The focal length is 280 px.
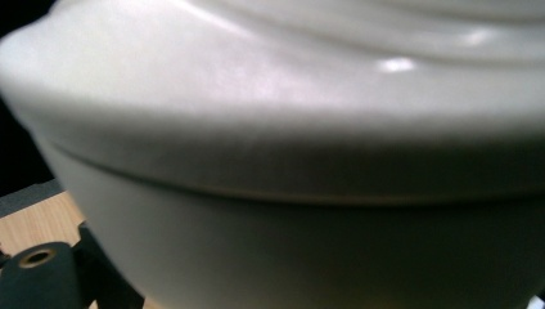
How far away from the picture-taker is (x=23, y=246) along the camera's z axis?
0.42 meters
